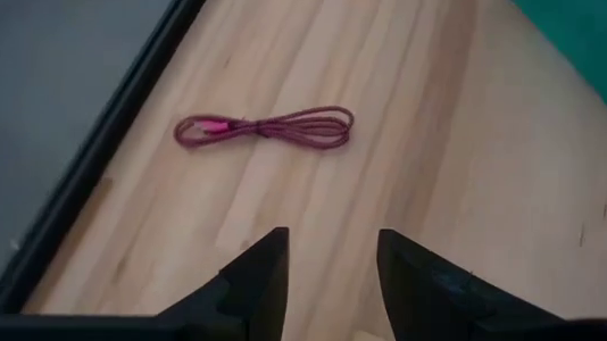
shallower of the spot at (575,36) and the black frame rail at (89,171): The spot at (575,36).
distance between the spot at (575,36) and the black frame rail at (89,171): 39.8 centimetres.
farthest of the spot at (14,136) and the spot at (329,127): The spot at (14,136).
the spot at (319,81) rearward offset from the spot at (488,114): 4.9 centimetres.
